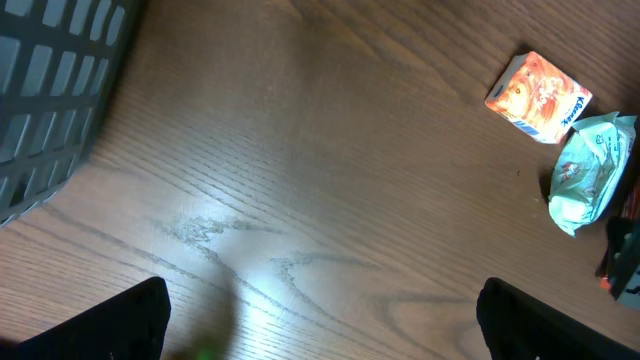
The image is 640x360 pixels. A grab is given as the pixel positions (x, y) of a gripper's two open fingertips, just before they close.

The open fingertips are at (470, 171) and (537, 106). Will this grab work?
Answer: No

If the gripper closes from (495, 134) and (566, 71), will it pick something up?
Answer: Yes

